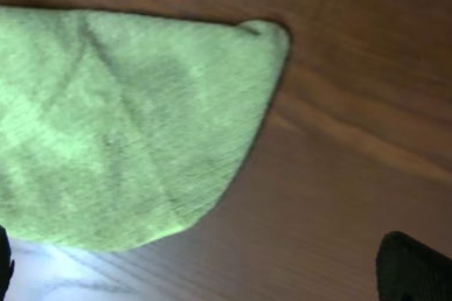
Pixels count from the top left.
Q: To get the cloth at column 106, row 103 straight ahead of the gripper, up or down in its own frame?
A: Down
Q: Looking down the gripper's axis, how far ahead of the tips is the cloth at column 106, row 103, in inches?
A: 8.4 in
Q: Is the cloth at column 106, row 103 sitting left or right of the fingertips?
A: Left
